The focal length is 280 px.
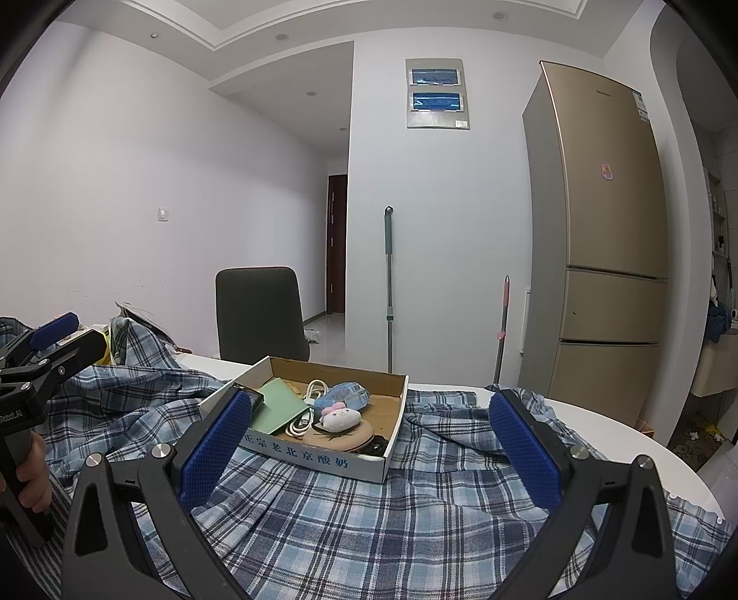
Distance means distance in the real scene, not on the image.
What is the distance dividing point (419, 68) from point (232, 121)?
173.1 centimetres

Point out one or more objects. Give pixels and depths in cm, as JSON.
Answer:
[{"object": "dark chair", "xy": [261, 314], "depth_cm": 110.4}, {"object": "gold fridge", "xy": [603, 241], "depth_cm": 69.4}, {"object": "open cardboard box", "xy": [324, 454], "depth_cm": 25.6}, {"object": "blue plaid shirt", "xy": [392, 517], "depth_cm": 20.5}, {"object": "small pink-and-white plush toy", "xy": [341, 417], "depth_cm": 29.5}]

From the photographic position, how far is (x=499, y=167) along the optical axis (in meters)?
1.18

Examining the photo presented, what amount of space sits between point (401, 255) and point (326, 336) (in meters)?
2.19

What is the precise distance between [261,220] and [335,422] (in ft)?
9.16

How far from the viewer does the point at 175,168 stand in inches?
58.95

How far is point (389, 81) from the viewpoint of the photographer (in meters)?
1.23

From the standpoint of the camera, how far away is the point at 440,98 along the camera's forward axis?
1177mm

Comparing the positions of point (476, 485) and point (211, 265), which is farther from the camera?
point (211, 265)

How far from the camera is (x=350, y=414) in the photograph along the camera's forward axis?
30.2cm

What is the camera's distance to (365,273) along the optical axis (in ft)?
4.81

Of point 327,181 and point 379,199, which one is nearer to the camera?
point 379,199

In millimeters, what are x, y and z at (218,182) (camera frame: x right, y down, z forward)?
(-1248, -1060, 1975)

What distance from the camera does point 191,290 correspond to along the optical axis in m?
1.86

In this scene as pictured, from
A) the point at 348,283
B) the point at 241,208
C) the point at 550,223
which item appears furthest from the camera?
the point at 241,208

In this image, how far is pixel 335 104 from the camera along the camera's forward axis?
7.413 feet

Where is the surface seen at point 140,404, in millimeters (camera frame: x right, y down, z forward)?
(-334, 141, 300)

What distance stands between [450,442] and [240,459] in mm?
257
